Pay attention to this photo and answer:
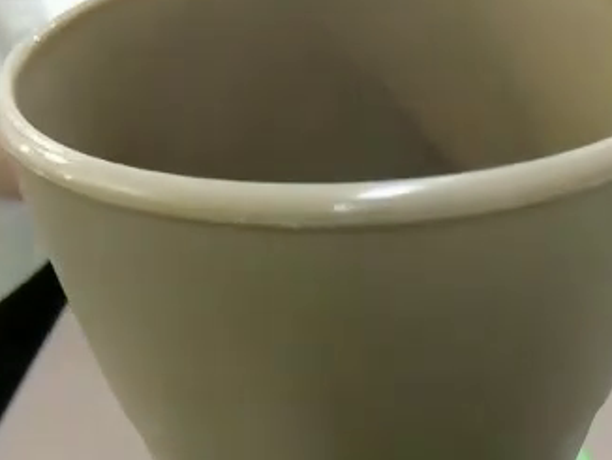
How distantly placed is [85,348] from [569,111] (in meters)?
0.370

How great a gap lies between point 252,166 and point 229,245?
0.068 metres

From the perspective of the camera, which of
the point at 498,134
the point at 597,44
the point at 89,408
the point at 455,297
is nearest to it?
the point at 455,297

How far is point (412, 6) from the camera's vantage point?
4.24 inches

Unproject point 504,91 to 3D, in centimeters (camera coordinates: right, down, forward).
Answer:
(3.2, -2.3, 10.7)

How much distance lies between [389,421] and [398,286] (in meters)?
0.017

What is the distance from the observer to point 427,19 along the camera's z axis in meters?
0.108

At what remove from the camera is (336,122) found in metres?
0.119

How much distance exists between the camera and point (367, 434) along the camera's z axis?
63 mm

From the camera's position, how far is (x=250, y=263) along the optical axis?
52 mm

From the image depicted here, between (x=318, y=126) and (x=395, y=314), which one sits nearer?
(x=395, y=314)

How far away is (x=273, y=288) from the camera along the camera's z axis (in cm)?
5.3

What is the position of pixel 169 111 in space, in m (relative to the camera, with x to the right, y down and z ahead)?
(-0.021, -0.018, 0.105)

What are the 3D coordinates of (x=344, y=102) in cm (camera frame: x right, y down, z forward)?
(0.7, -2.2, 11.7)

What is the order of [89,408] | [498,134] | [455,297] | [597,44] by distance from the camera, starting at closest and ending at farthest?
1. [455,297]
2. [597,44]
3. [498,134]
4. [89,408]

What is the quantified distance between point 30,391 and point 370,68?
0.342 m

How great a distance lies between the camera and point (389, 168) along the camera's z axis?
12.3 cm

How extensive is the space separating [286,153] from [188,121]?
2.0 centimetres

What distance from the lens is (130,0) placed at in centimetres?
9.4

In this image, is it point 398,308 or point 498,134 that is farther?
point 498,134

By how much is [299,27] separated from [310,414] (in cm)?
7.0

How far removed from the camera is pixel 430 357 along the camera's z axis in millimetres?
57

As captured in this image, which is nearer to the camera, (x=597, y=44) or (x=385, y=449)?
(x=385, y=449)
